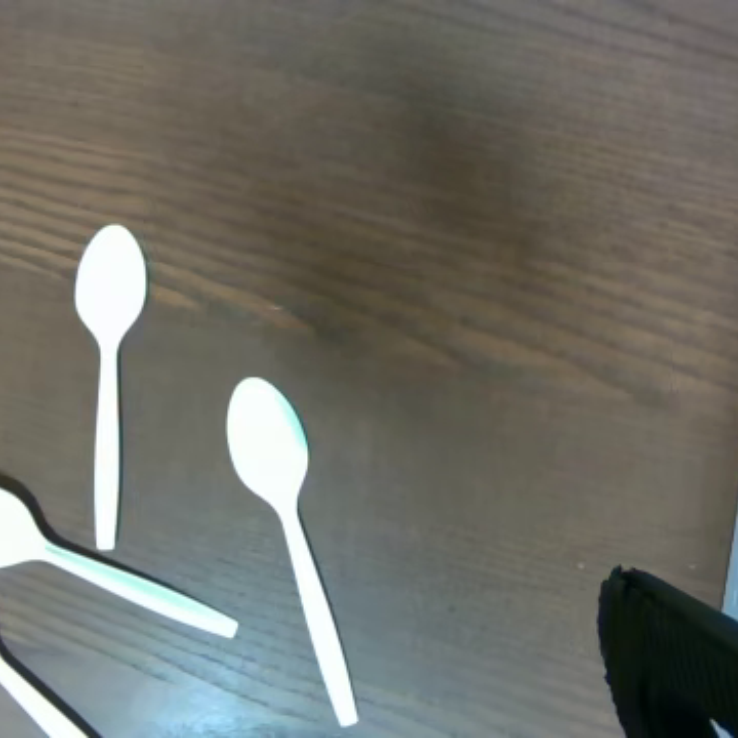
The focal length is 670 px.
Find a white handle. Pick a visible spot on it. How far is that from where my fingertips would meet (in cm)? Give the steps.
Where the fingertips would meet: at (273, 605), depth: about 9.5 cm
White handle: at (140, 591), depth: about 32.3 cm
Forward = object depth - fingertip depth = 32.3 - 9.5 = 22.8 cm
Right of the fingertips: about -6.7 cm
Down from the fingertips: about 7.4 cm
Distance = sqrt(forward^2 + right^2 + down^2) = sqrt(22.8^2 + (-6.7)^2 + 7.4^2) = 24.9 cm
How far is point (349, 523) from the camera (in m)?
0.323
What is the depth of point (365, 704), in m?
0.308
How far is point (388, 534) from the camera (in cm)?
32.2
